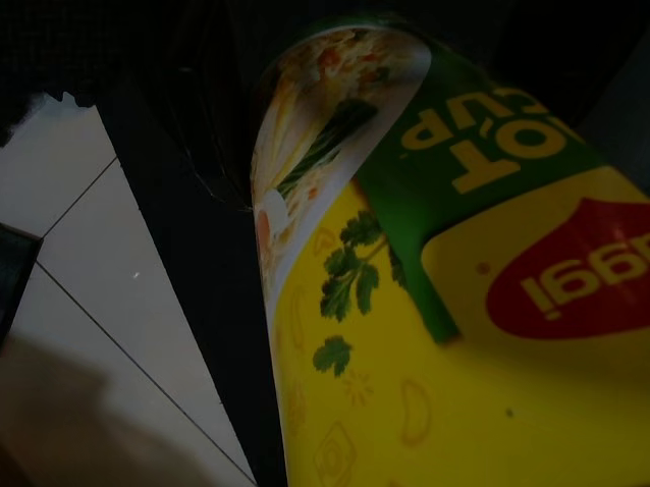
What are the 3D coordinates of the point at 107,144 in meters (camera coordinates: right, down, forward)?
(-0.358, -0.164, 0.664)

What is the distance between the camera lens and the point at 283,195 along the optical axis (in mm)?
70

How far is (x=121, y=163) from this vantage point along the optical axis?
2.149 ft

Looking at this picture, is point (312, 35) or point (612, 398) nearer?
point (612, 398)

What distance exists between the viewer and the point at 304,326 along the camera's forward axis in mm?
62

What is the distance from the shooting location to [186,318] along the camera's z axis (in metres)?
0.635

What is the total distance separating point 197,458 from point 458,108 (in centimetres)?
71.4

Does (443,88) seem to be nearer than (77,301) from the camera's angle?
Yes

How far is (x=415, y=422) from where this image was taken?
2.01 inches

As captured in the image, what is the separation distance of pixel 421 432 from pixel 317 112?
0.177ft

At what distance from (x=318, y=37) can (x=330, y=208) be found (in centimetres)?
4.5

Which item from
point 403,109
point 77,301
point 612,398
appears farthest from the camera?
point 77,301

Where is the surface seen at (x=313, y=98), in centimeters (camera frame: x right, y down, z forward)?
(-0.2, -2.7, 7.5)

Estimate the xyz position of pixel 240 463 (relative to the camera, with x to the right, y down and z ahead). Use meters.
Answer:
(-0.133, 0.348, 0.629)

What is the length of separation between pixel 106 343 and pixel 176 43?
27.59 inches

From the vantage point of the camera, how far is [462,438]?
4.8cm

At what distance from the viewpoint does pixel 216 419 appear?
0.633 metres

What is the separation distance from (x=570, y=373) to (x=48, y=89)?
2.670 ft

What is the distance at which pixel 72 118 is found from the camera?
670mm

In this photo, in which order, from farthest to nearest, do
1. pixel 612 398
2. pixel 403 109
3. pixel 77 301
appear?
pixel 77 301, pixel 403 109, pixel 612 398

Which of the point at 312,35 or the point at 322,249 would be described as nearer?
the point at 322,249

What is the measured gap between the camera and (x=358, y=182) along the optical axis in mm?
60
